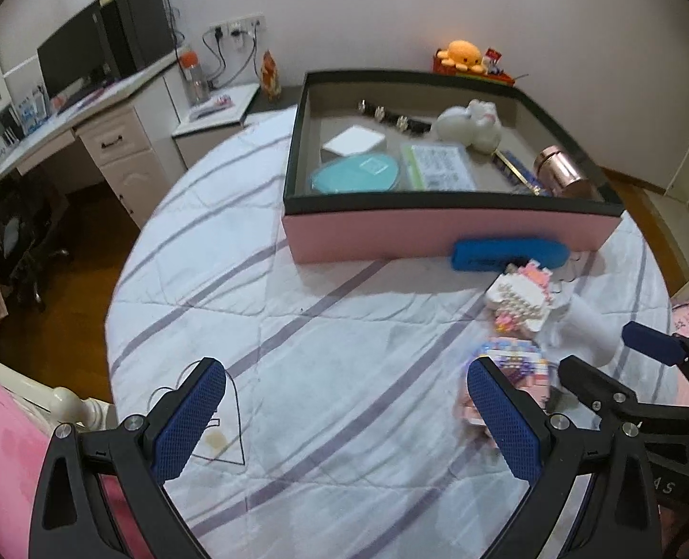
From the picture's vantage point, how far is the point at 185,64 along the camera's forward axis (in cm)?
83.3

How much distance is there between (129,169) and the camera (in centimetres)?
82.3

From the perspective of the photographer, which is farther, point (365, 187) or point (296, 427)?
point (365, 187)

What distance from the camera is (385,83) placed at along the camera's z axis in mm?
290

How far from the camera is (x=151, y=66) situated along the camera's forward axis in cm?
68.1

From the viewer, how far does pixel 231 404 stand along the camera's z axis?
146 millimetres

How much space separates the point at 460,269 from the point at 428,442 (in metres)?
0.116

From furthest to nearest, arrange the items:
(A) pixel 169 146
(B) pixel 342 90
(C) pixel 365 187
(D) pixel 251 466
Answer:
1. (A) pixel 169 146
2. (B) pixel 342 90
3. (C) pixel 365 187
4. (D) pixel 251 466

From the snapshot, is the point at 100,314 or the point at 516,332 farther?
the point at 100,314

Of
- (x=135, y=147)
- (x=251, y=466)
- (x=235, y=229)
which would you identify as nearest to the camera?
(x=251, y=466)

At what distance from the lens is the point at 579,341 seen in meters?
0.121

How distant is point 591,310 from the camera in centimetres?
12.1

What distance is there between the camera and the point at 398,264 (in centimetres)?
19.5

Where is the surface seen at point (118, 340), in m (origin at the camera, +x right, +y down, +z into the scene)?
(-0.165, 0.045, 0.165)

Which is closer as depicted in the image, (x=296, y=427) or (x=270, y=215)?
(x=296, y=427)

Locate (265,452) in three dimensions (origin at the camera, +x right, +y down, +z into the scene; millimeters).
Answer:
(-42, 92, 132)

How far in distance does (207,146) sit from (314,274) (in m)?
1.054

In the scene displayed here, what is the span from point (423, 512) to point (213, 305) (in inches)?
6.97

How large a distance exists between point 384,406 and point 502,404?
8.0cm

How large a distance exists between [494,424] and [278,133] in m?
0.328

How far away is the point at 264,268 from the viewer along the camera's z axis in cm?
19.6

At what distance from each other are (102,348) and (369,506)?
1.286 metres

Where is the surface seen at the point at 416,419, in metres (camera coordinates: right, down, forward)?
(0.038, 0.074, 0.141)
